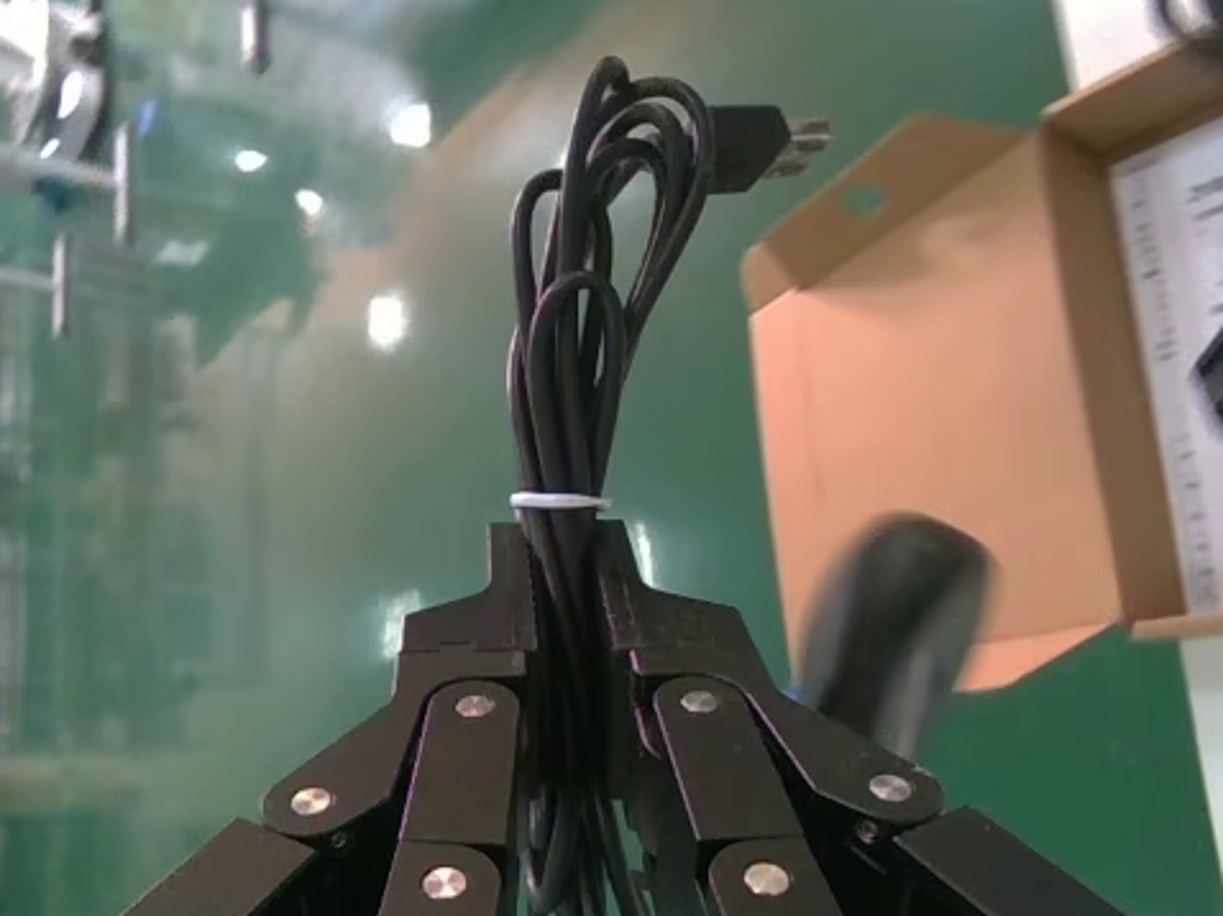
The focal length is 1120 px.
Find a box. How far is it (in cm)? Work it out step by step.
Pixel: (937, 282)
Edge pixels: (1092, 89), (1181, 635)
Apparent size = √((1181 − 1092)² + (635 − 89)²) = 553 px
True size ≈ 23.2 cm
Distance from the camera = focal length × true size / apparent size = 1120 × 23.2 / 553 = 47.0 cm
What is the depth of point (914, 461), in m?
0.526
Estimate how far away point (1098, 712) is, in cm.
50.5
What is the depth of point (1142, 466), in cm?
47.3
